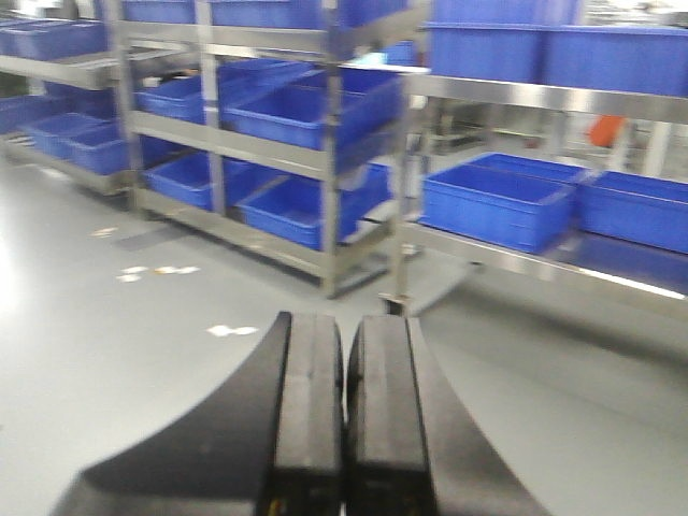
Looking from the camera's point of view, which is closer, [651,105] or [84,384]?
[651,105]

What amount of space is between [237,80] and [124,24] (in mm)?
532

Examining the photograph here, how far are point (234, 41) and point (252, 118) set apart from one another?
0.28 meters

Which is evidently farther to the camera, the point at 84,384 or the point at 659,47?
the point at 84,384

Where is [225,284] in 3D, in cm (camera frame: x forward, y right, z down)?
(211.8, -42.4, 20.4)

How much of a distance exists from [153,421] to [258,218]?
0.94m

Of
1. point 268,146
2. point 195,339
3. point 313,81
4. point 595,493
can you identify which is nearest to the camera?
point 595,493

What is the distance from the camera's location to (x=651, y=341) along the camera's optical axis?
6.008 feet

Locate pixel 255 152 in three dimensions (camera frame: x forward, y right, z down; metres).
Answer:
(2.036, -0.292, -0.312)

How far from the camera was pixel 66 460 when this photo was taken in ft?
4.11

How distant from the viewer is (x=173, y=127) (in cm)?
230.2

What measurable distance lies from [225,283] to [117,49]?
1224mm

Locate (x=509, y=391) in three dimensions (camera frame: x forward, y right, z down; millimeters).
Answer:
(1549, 516, 461)

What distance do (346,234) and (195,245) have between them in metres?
0.78

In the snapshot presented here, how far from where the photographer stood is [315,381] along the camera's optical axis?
0.09m

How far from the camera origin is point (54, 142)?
2.86 meters

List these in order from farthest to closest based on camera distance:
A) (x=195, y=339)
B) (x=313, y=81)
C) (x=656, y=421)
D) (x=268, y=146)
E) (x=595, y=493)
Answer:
(x=313, y=81)
(x=268, y=146)
(x=195, y=339)
(x=656, y=421)
(x=595, y=493)

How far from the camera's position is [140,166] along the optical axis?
2.53 m

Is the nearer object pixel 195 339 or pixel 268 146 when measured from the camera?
pixel 195 339

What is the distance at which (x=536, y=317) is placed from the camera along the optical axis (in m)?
1.96

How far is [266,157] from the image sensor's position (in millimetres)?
2010

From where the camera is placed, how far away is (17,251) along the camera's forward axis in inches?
93.19

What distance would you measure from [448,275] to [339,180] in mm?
708
